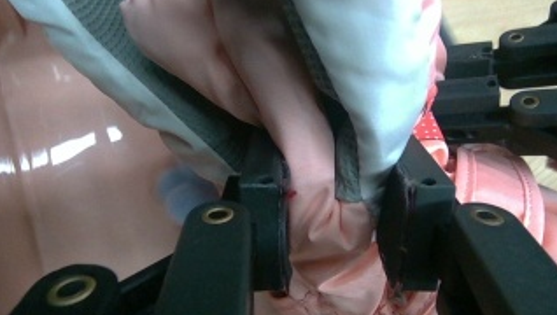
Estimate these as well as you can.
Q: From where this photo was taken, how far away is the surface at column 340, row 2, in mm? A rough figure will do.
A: 59mm
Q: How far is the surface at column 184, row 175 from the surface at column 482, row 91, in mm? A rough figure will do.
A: 138mm
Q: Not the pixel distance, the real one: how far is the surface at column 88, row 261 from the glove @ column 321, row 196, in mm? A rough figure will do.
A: 126mm
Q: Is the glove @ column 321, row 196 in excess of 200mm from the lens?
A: No
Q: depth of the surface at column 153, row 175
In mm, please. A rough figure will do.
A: 188mm
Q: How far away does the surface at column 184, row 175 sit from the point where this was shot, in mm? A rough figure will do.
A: 193mm
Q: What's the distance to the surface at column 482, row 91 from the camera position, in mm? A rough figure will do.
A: 120mm
